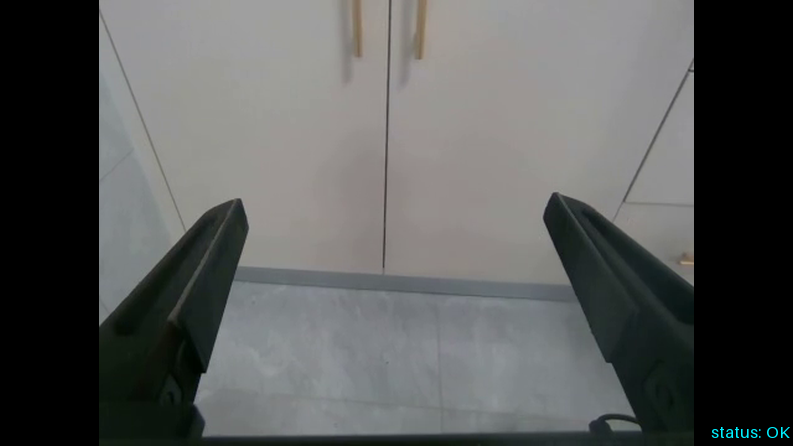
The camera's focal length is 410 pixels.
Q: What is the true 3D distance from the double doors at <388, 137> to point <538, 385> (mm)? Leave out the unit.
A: 589
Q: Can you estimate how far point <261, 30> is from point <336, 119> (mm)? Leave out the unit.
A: 164
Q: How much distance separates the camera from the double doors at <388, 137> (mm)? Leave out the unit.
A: 657
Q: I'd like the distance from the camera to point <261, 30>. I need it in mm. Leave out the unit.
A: 542
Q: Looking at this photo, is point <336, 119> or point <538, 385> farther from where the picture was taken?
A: point <538, 385>
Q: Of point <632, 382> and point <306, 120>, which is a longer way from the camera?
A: point <306, 120>
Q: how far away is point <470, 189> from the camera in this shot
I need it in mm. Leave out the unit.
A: 726
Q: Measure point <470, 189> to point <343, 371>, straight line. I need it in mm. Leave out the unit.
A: 455
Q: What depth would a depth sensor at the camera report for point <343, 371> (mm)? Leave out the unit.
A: 835
